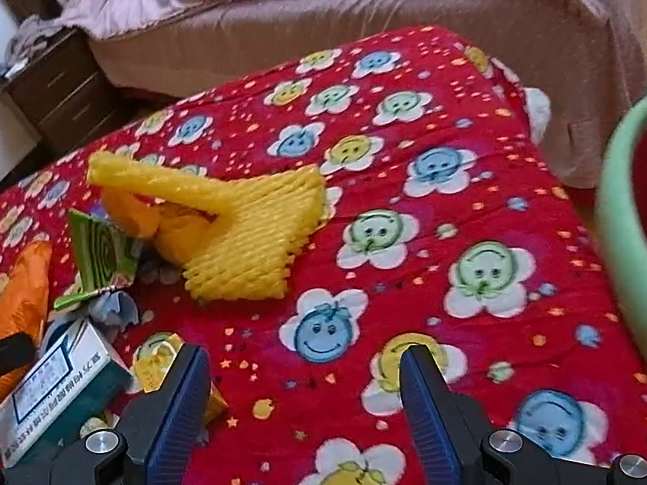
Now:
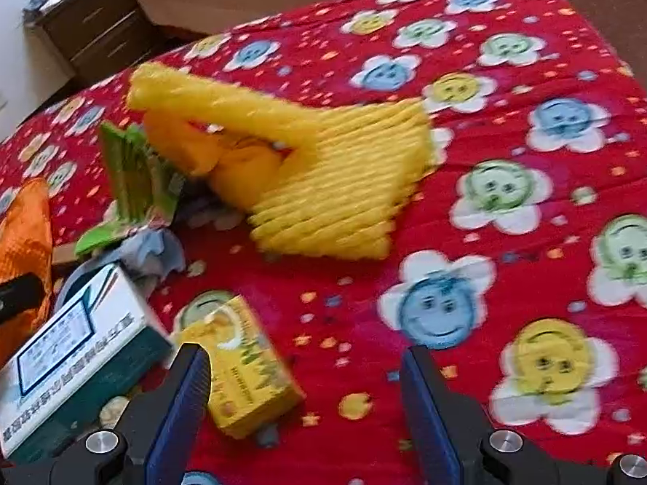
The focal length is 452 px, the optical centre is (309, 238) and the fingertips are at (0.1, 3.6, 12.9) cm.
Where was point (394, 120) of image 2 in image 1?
[294, 185]
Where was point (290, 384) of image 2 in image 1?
[217, 397]
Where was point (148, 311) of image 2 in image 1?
[111, 351]
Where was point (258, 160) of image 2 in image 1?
[191, 226]
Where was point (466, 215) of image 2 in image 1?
[348, 258]
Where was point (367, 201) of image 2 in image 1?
[265, 254]
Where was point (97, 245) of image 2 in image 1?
[71, 304]
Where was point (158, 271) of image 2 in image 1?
[118, 323]
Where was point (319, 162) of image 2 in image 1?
[235, 225]
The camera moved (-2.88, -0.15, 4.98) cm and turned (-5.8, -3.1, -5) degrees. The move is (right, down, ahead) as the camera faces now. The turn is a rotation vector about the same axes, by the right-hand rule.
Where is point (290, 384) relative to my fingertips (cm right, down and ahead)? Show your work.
Match in image 1: (217, 397)
Lens distortion: too large to triangulate
Depth by eye ≈ 13.2 cm
Right of the camera = (x − centre x) × depth / focal length = (290 − 309) × 13.2 / 452 = -0.6 cm
Down from the camera = (y − centre y) × depth / focal length = (384 − 238) × 13.2 / 452 = 4.3 cm
Offset = (right, down, depth) − fingertips = (-0.6, 4.3, 13.2) − (0.1, 3.6, 12.9) = (-0.7, 0.7, 0.3) cm
Would closing now pinch that exact spot? yes
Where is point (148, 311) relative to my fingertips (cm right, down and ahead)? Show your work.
Match in image 1: (111, 351)
Lens distortion: too large to triangulate
Depth by eye ≈ 17.1 cm
Right of the camera ≈ -6.4 cm
Down from the camera ≈ 2.9 cm
Offset = (right, down, depth) − fingertips = (-6.4, 2.9, 17.1) − (0.1, 3.6, 12.9) = (-6.5, -0.7, 4.2) cm
Would closing now pinch that exact spot? no
